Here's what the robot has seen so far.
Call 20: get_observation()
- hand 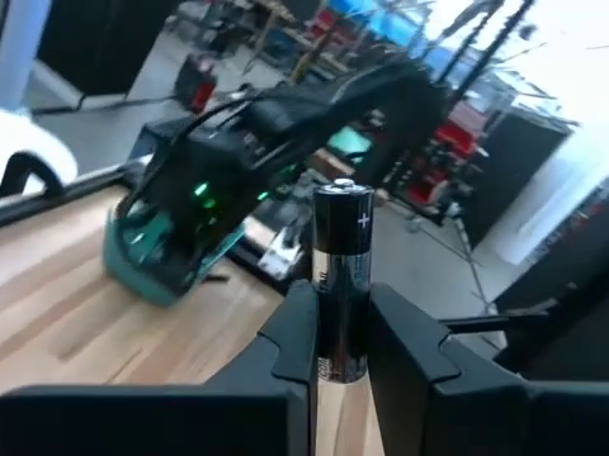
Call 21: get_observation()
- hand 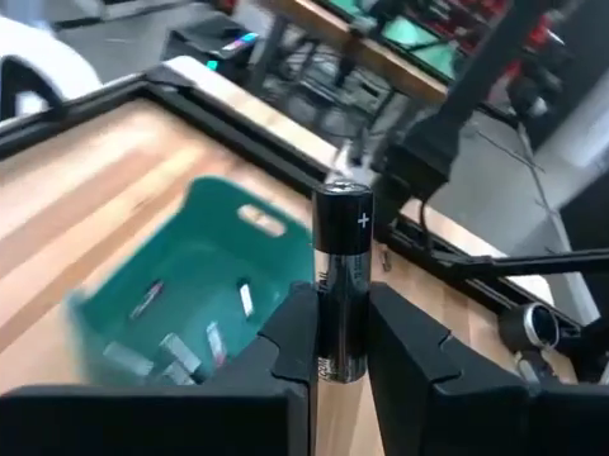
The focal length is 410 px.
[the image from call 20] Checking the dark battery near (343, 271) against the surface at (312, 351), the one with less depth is the surface at (312, 351).
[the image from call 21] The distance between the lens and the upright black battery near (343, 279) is ten centimetres.
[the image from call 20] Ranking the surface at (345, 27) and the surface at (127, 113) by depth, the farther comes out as the surface at (345, 27).
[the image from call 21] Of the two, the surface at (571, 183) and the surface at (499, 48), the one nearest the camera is the surface at (499, 48).
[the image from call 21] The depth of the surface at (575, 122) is four hundred eleven centimetres.
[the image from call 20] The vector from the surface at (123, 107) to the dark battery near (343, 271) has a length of three hundred sixty-one centimetres.
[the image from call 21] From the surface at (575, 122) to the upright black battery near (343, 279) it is four hundred ninety-eight centimetres.
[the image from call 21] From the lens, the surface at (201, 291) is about thirty-nine centimetres away.
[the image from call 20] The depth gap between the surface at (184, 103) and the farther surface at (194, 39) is one hundred centimetres.
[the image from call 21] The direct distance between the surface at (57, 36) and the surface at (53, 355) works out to two hundred fifty-six centimetres.
